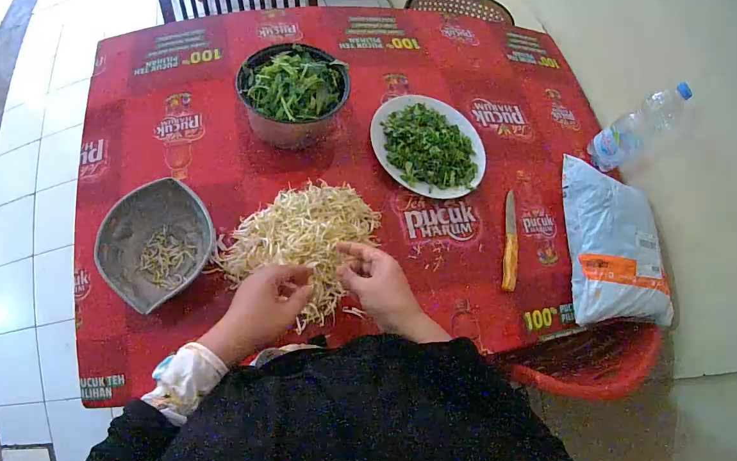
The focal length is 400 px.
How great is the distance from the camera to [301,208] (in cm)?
60.6

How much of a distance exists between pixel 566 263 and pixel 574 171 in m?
0.186

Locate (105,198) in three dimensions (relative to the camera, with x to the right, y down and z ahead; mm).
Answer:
(-444, -72, 571)

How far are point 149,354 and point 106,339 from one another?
7.8 cm

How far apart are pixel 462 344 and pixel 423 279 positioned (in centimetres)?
12.6

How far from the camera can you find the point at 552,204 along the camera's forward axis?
2.549 feet

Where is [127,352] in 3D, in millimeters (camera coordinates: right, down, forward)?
(-364, 178, 497)

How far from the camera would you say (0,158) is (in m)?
1.165

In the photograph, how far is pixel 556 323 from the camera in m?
0.684

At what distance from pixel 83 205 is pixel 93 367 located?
28.8cm

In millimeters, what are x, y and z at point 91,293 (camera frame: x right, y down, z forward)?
(-440, 87, 513)

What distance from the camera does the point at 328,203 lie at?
24.32 inches

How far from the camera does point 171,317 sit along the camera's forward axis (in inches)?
21.06

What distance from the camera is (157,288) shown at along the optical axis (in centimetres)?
52.9

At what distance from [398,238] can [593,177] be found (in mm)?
440

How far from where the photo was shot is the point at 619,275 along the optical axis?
2.149 feet

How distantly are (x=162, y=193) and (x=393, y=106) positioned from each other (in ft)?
1.464

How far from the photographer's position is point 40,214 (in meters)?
1.182
